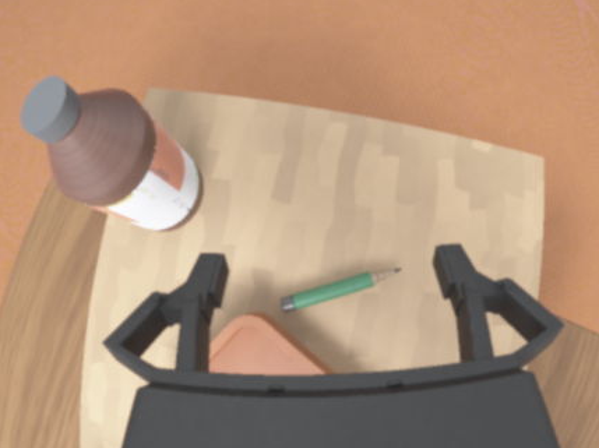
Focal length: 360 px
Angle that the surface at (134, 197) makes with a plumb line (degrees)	0 degrees
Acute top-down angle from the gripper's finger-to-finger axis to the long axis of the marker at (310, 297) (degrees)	15 degrees
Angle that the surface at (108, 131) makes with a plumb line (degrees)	34 degrees
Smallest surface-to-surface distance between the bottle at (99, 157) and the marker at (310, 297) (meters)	0.10m
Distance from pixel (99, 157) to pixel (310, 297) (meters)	0.17m
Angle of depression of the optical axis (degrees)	80 degrees
